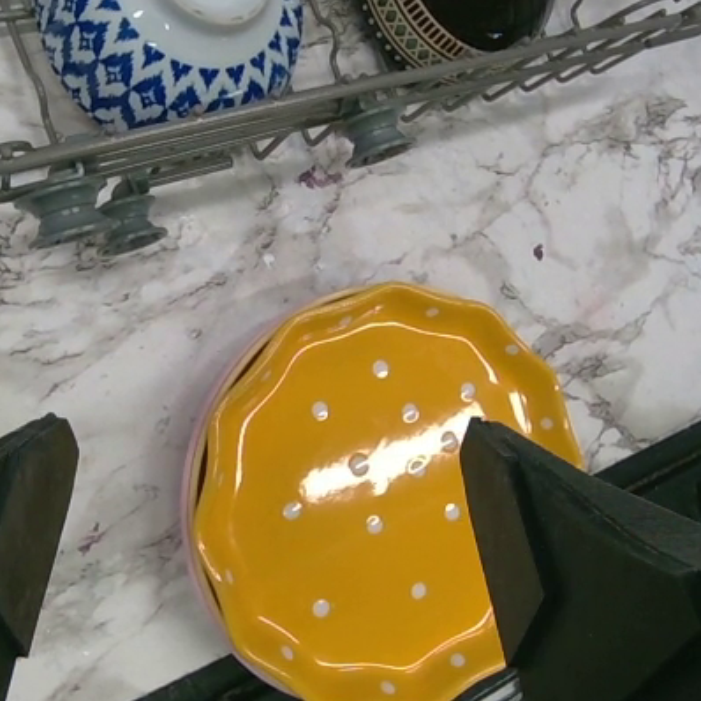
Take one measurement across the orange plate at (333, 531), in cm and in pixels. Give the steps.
Physical span ≈ 18.9 cm
Opposite edges: (298, 695), (450, 298)
Apparent span = √((450 - 298)² + (695 - 298)²) = 425 px
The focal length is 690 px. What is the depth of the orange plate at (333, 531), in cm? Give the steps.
Depth = focal length × physical span / apparent span = 690 × 18.9 / 425 = 30.7 cm
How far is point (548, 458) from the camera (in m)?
0.116
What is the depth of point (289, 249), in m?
0.344
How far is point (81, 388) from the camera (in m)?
0.302
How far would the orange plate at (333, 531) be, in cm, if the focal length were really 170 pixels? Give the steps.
Depth = focal length × physical span / apparent span = 170 × 18.9 / 425 = 7.6 cm
